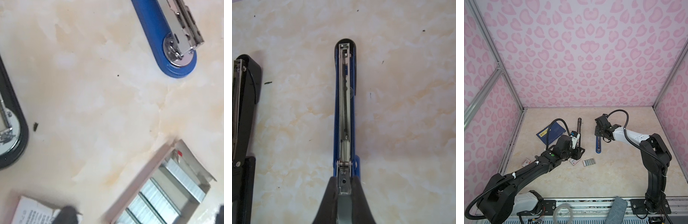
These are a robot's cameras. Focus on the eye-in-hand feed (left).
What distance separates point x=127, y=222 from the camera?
Around 222 millimetres.
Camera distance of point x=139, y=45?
Approximately 244 millimetres.
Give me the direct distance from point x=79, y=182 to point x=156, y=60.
Best guess: 104 millimetres.
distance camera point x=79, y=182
217 millimetres from the camera.
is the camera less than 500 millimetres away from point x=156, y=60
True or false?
True.
